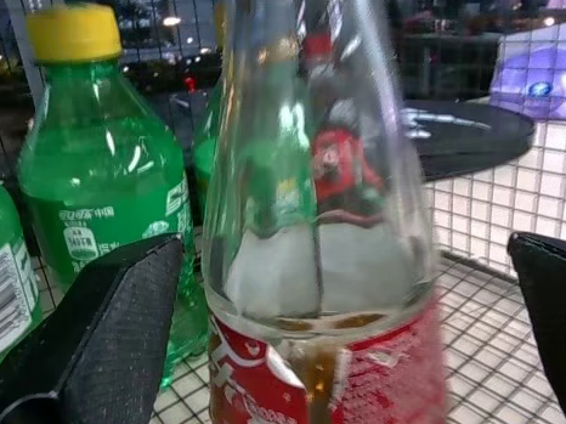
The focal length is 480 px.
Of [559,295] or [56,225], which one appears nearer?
[559,295]

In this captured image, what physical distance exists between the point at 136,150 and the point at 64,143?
24mm

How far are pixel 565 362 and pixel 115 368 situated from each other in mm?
72

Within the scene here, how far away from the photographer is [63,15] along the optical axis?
0.165 m

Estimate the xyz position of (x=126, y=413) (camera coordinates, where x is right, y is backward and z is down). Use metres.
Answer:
(-0.024, -0.074, 0.031)

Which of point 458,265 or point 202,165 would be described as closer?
point 202,165

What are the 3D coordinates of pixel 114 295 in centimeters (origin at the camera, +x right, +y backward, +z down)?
(-2.5, -7.1, 1.2)

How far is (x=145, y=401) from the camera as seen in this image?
0.274 feet

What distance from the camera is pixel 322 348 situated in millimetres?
85

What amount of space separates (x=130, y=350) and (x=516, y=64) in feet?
2.128

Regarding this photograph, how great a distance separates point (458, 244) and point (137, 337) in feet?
0.949

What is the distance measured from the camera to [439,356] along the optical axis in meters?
0.099

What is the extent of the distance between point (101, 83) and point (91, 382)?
0.457 ft

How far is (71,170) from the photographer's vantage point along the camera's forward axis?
0.171 m

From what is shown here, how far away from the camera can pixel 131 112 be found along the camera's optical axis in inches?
7.24

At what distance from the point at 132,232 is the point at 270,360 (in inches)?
4.28

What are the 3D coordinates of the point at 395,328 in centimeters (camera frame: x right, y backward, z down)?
(2.1, -8.7, 2.1)

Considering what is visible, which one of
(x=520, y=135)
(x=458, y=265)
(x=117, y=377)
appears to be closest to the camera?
(x=117, y=377)

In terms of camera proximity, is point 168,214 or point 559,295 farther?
point 168,214

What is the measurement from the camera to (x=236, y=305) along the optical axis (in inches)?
3.43

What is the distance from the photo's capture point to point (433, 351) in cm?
9.5

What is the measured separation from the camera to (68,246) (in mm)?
179

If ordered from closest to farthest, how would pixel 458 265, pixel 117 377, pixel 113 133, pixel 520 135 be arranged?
pixel 117 377 < pixel 113 133 < pixel 458 265 < pixel 520 135
